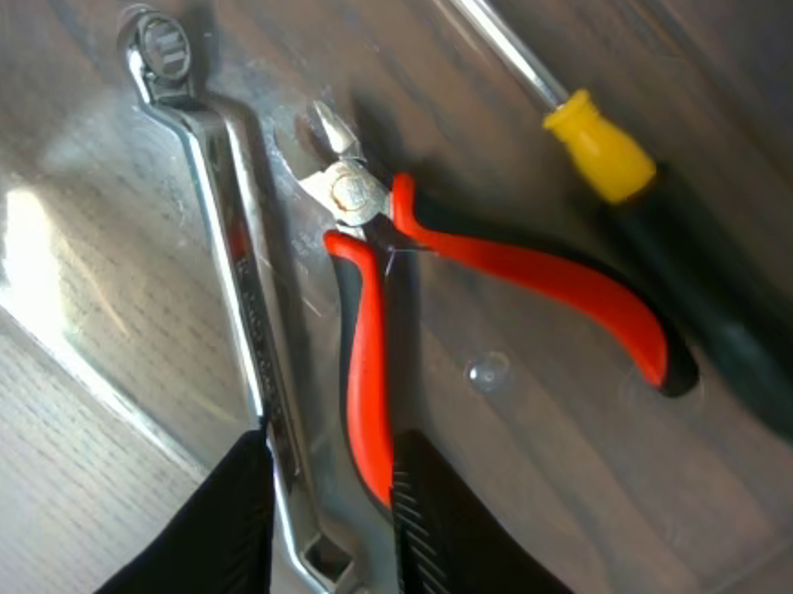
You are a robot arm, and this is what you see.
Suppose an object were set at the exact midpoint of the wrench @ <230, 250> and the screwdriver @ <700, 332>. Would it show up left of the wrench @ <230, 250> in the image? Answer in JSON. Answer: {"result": "no"}
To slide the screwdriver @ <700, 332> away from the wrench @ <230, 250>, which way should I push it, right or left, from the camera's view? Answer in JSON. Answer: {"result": "right"}
